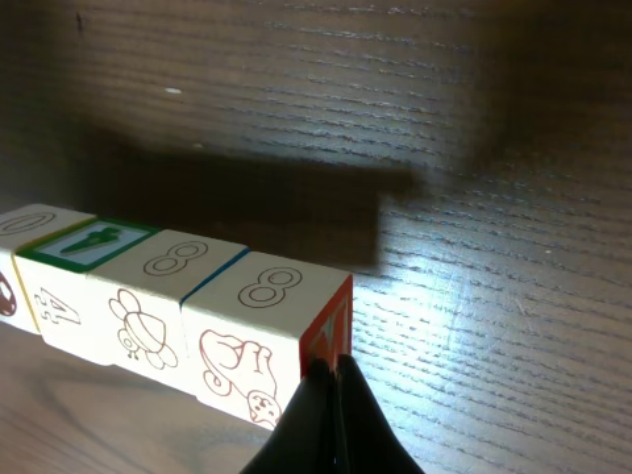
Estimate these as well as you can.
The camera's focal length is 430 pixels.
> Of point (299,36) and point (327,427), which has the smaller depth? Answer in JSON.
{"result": "point (327,427)"}
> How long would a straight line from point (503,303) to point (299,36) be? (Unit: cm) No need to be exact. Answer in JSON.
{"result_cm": 9}
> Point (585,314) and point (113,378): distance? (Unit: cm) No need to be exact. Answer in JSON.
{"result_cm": 19}
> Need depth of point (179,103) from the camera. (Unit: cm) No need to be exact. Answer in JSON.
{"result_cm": 13}
